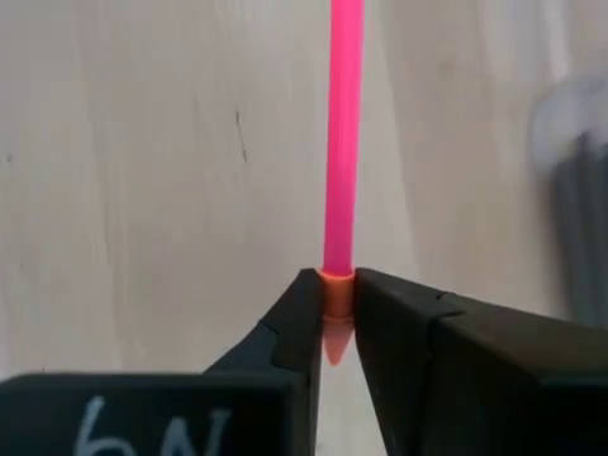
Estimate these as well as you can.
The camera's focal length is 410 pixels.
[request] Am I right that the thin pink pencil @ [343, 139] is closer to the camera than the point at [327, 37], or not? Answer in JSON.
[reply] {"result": true}
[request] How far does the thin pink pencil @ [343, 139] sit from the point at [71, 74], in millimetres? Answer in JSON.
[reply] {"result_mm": 154}
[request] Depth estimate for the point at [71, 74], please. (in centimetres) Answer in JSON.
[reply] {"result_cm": 18.0}
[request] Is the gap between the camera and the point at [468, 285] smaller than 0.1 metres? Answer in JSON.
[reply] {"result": false}
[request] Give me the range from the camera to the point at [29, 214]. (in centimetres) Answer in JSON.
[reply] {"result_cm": 17.7}
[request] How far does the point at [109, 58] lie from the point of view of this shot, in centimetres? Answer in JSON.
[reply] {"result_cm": 18.2}
